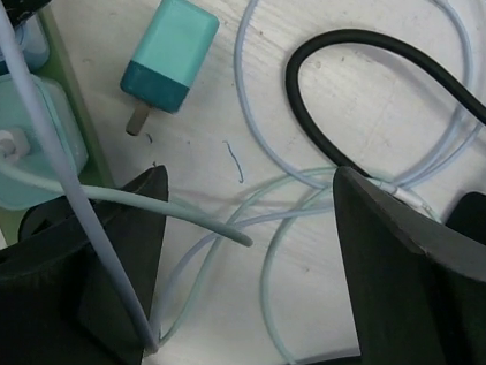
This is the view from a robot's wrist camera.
**Dragging the light blue plug at (31, 39) to the right in the image: away from the centre or toward the centre?**
toward the centre

**If I poke the green power strip at (96, 174) on its right side, will it slide toward the centre of the photo?**
no

**Imagine looking back at the camera from the far side of the scene. Would the light blue plug at (31, 39) be on your right or left compared to the teal USB plug at (161, 70)?**
right

